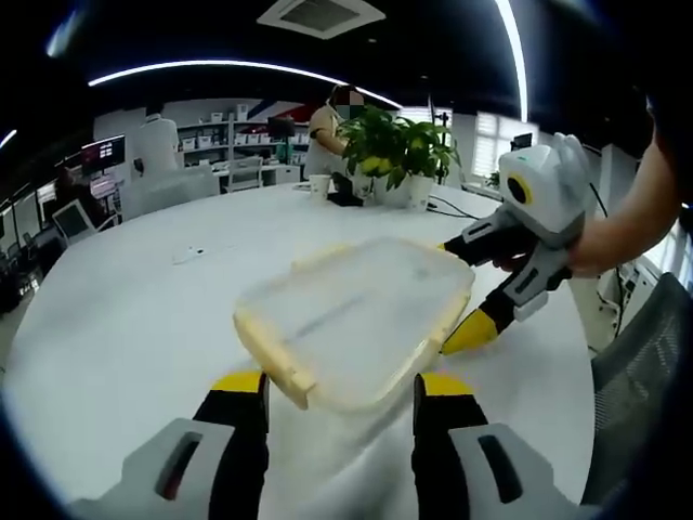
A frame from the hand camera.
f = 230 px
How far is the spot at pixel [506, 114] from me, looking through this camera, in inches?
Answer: 142.1 in
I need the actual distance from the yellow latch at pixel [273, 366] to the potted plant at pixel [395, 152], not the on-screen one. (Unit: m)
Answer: 0.634 m
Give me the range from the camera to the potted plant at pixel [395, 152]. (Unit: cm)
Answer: 57.3 cm
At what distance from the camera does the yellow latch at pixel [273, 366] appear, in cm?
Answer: 9.2 cm
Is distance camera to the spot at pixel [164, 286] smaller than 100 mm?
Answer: no
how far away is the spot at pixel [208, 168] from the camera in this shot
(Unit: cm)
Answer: 82.5 cm
